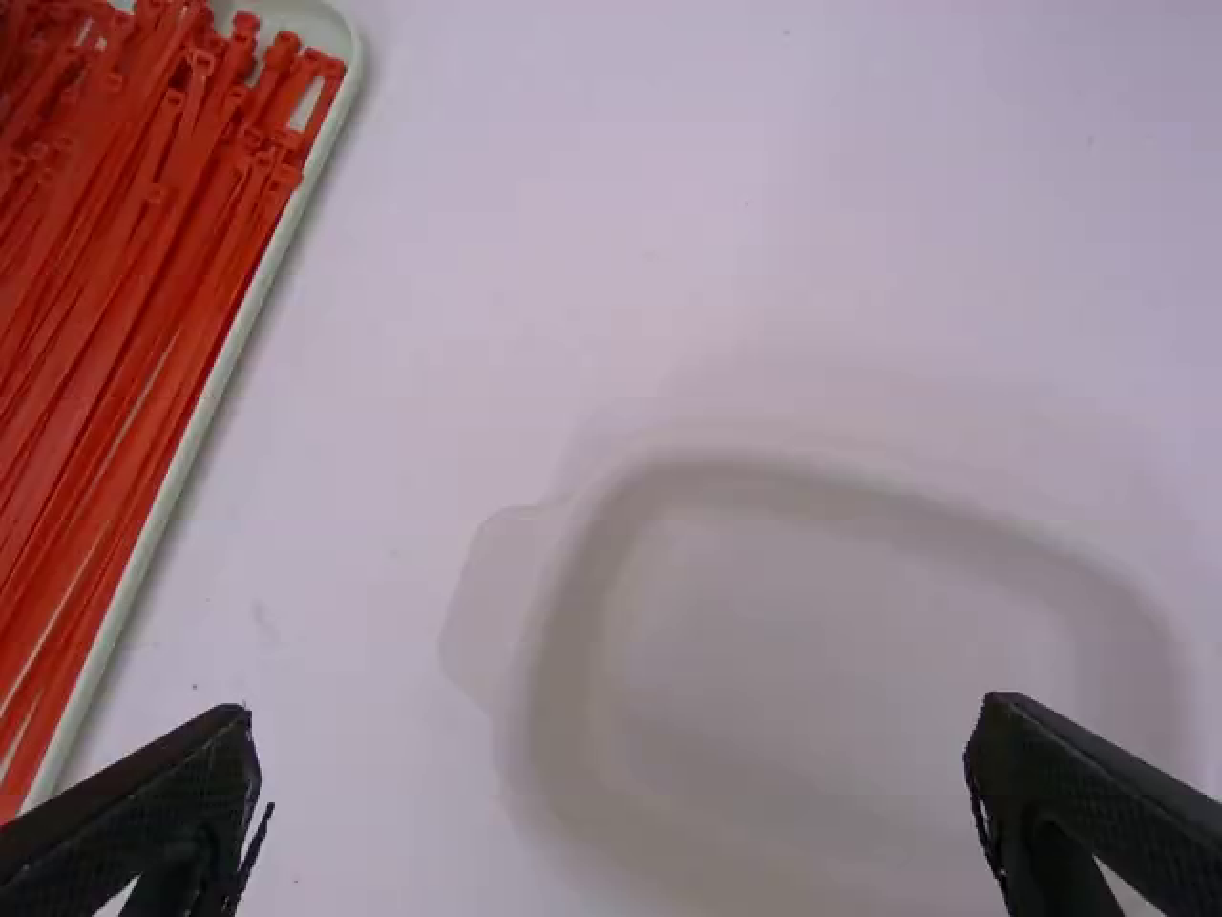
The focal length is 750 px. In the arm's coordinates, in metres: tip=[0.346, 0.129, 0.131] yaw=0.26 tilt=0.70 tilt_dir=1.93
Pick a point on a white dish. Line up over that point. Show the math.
White dish: at (340, 39)
Going straight down, the gripper lands at: (662, 688)
Error right in the picture ~ -0.132 m
Error up in the picture ~ 0.271 m
Picture right, in the arm's axes = (cos(yaw), sin(yaw)) = (cos(0.26), sin(0.26)) = (0.966, 0.257)
Picture up, in the arm's axes = (-sin(yaw), cos(yaw)) = (-0.257, 0.966)
Move = error right * picture right + error up * picture up = -0.132 * (0.966, 0.257) + 0.271 * (-0.257, 0.966) = (-0.197, 0.228) m
Goal = tip + move = (0.346, 0.129) + (-0.197, 0.228) = (0.149, 0.357) m
Length of the move = sqrt((-0.197)**2 + 0.228**2) = 0.301 m
Lined up already (within 0.02 m)? 0.301 >= 0.02, so no
